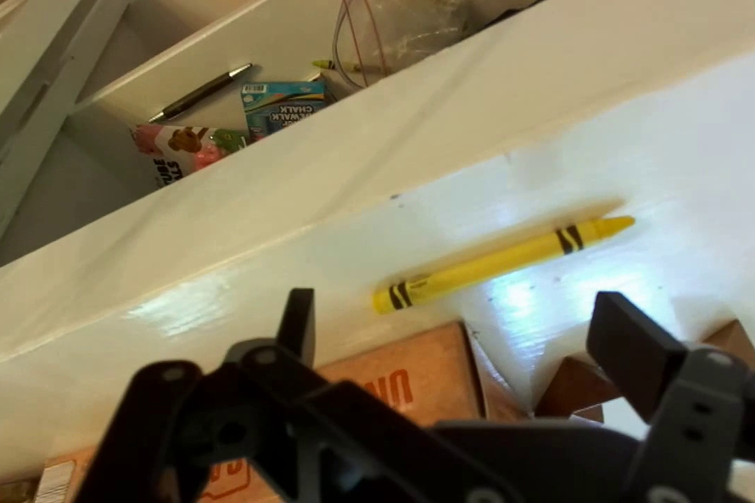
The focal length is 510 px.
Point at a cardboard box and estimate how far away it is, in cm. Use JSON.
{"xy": [407, 377], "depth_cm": 20.3}
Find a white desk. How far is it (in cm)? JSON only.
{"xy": [322, 254], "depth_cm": 17.3}
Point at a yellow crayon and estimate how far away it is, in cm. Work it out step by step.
Location: (498, 267)
Endpoints: (372, 305), (632, 217)
Apparent size = sqrt((632 - 372)^2 + (305 - 217)^2) = 274 px
Real size: about 9.1 cm
Distance = focal length * real size / apparent size = 510 * 9.1 / 274 = 16.9 cm
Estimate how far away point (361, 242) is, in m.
0.169
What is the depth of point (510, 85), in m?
0.159
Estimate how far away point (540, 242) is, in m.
0.171
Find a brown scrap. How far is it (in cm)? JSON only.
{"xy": [571, 383], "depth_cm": 24.4}
